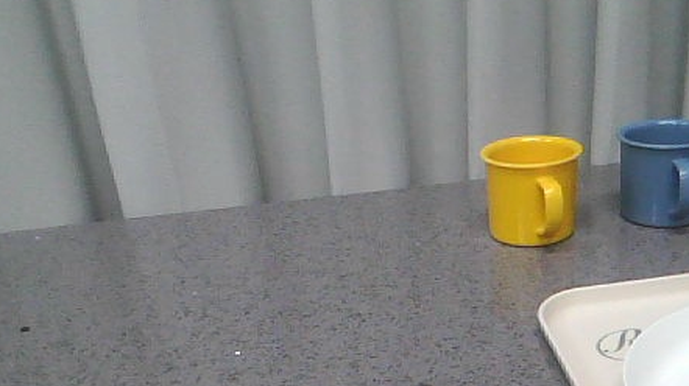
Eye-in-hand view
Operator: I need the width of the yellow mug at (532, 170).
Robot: 6.6 centimetres
